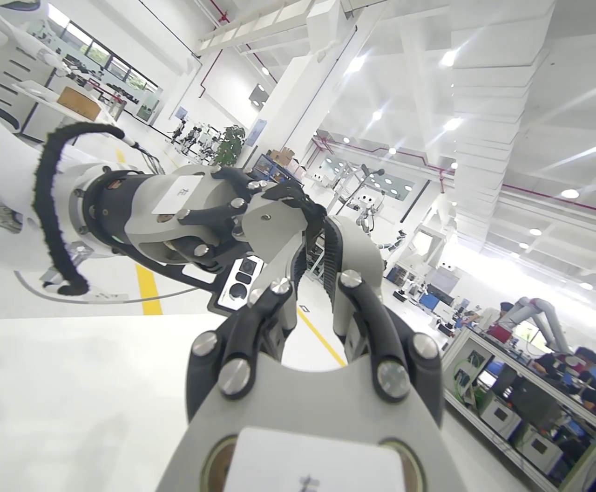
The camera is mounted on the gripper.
Let me know the depth of the spot at (523, 194).
A. 192.2 ft
B. 40.3 ft
C. 88.0 ft
D. 18.4 ft
D

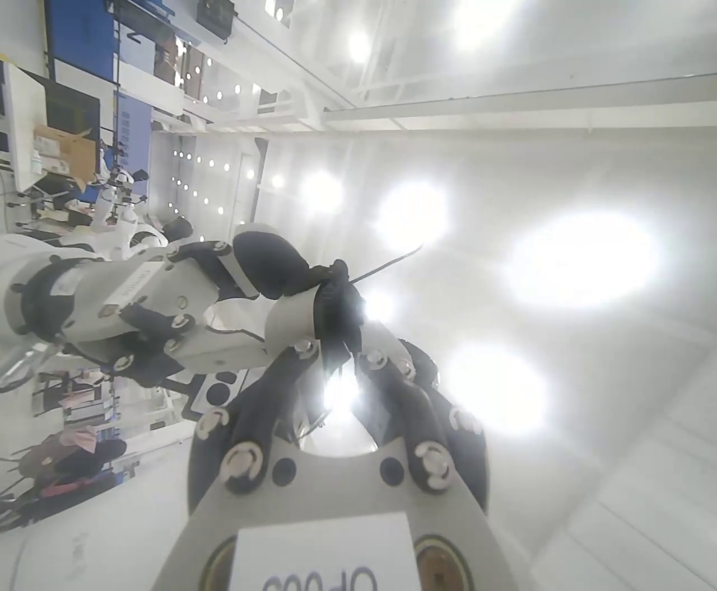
Let me know the depth of the spot at (253, 184).
A. 64.8 ft
B. 17.8 ft
C. 34.0 ft
B

